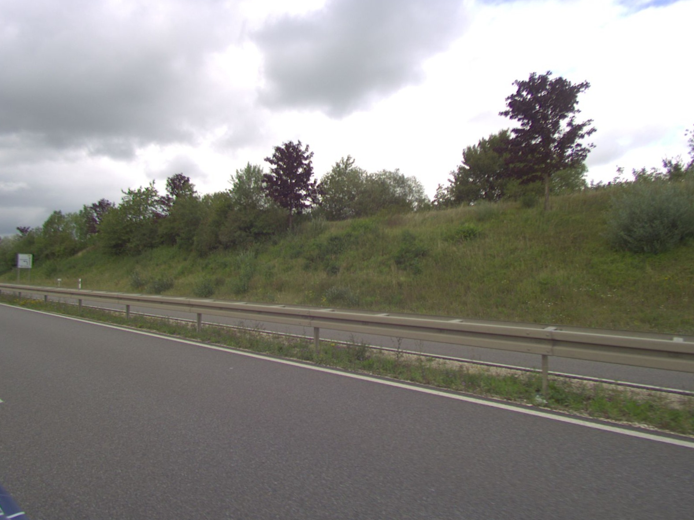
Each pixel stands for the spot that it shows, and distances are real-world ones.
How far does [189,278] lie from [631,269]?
103 feet

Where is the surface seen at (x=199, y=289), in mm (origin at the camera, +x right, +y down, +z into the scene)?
(-10768, 2065, 31630)

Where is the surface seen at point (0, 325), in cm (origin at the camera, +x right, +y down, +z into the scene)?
(-928, 170, 1139)

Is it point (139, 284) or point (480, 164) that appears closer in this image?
point (480, 164)

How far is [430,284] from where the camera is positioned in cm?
2237

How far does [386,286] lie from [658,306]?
11.8 meters

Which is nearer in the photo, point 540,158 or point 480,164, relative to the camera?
point 540,158

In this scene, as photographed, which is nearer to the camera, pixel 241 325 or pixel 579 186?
pixel 241 325

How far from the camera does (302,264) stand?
3117 cm

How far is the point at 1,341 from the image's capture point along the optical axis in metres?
8.71

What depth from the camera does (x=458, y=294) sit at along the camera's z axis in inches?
818

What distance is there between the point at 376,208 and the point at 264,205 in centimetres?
1073

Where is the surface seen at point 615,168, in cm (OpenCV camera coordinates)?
(1704, -565, 2867)

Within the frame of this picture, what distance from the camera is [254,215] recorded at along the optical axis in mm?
38230

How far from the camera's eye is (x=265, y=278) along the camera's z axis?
99.9 feet

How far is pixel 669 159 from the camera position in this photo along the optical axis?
99.6 feet

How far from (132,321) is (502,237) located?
18.8m

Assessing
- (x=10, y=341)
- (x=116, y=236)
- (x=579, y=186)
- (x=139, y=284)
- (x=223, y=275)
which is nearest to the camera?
(x=10, y=341)

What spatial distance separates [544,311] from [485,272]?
406 cm

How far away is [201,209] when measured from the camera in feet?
152

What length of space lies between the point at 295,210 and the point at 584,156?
23793mm

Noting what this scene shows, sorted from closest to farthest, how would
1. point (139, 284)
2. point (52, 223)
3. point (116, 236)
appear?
1. point (139, 284)
2. point (116, 236)
3. point (52, 223)

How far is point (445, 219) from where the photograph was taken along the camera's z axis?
29577 millimetres
